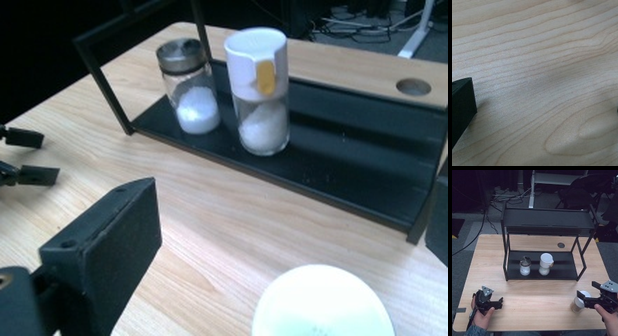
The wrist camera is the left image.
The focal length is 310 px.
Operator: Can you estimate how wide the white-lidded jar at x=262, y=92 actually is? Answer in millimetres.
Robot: ~54 mm
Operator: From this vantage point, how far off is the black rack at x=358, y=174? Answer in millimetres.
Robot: ~331 mm
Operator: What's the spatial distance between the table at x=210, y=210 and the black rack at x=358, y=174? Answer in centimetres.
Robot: ~16.7 cm
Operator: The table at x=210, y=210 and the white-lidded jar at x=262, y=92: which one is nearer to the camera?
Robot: The white-lidded jar
